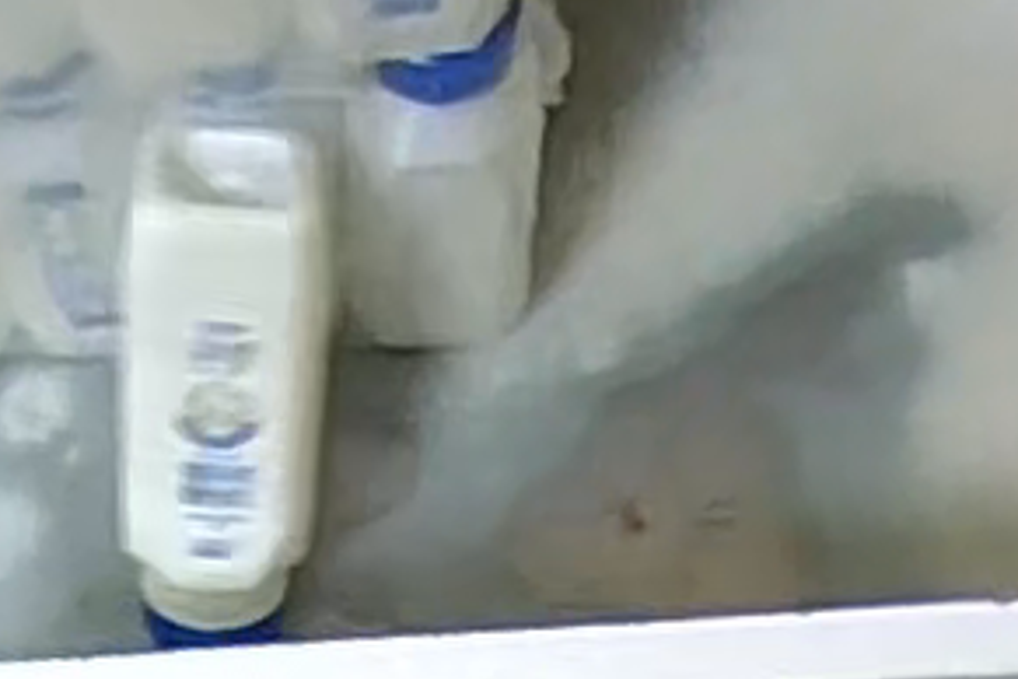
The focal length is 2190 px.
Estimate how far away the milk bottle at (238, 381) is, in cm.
57.2
